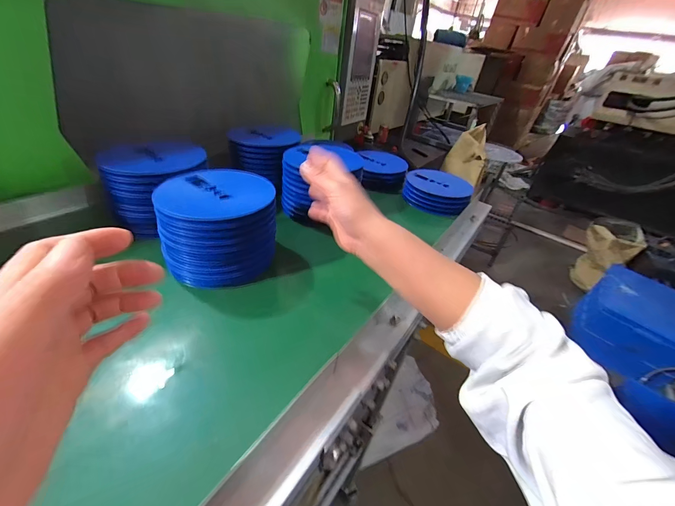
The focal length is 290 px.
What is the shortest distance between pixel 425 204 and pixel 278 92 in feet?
2.170

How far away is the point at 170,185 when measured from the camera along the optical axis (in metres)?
0.449

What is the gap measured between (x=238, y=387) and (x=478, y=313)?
378 millimetres

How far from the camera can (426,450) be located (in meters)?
1.242

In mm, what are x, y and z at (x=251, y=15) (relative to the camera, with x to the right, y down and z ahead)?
(-249, -684, 826)

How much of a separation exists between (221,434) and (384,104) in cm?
214.5

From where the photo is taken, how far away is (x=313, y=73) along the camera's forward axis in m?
1.070

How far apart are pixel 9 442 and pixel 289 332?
15.57 inches

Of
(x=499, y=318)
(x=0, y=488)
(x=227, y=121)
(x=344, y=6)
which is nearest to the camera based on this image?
(x=0, y=488)

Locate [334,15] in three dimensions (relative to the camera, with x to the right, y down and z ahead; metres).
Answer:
(-0.011, -0.855, 1.031)

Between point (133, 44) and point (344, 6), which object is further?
point (344, 6)

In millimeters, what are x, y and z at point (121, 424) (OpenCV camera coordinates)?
(-268, 213, 355)

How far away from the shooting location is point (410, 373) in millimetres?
1557

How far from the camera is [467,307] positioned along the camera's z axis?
289 mm

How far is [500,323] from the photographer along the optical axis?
276mm

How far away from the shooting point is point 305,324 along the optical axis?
49.8 centimetres

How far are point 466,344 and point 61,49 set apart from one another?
0.985 metres

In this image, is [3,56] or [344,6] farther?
[344,6]

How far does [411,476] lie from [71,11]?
6.035ft

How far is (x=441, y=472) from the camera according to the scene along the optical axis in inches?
46.78

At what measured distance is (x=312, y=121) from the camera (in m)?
1.180

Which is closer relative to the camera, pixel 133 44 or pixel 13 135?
pixel 13 135

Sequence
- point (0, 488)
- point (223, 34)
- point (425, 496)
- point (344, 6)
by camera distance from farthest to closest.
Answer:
1. point (425, 496)
2. point (344, 6)
3. point (223, 34)
4. point (0, 488)
